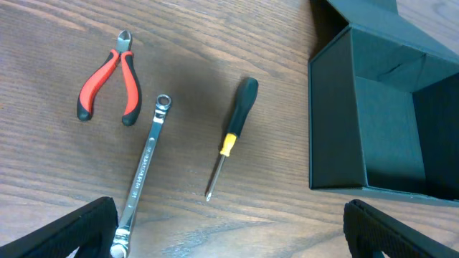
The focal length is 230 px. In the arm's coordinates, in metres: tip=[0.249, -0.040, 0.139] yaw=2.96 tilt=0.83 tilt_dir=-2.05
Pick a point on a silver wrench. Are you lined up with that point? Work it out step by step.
Silver wrench: at (143, 168)
Where the gripper would land if lowered straight down: (183, 208)
Gap right in the image: about -0.041 m
Gap up in the image: about 0.036 m
Image right, in the arm's axes = (cos(yaw), sin(yaw)) = (cos(2.96), sin(2.96)) = (-0.984, 0.181)
Image up, in the arm's axes = (-sin(yaw), cos(yaw)) = (-0.181, -0.984)
Move = gap right * image right + gap up * image up = -0.041 * (-0.984, 0.181) + 0.036 * (-0.181, -0.984) = (0.034, -0.043) m
Goal = tip + move = (0.249, -0.040) + (0.034, -0.043) = (0.283, -0.083) m
Distance to move = sqrt(0.034^2 + (-0.043)^2) = 0.055 m
Lined up (within 0.02 m)? 0.055 >= 0.02, so no
